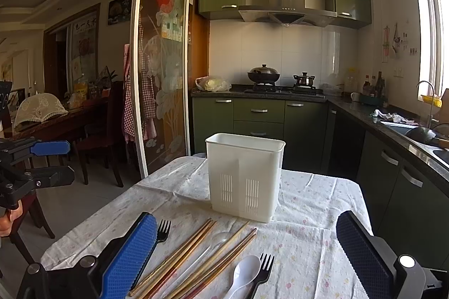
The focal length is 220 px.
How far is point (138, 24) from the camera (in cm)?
101.1
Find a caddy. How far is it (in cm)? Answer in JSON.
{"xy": [245, 176], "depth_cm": 40.1}
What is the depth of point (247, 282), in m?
0.289
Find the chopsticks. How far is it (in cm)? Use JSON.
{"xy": [201, 270], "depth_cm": 30.5}
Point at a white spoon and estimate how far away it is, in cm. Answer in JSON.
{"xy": [245, 271], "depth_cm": 30.8}
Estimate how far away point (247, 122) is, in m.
2.018
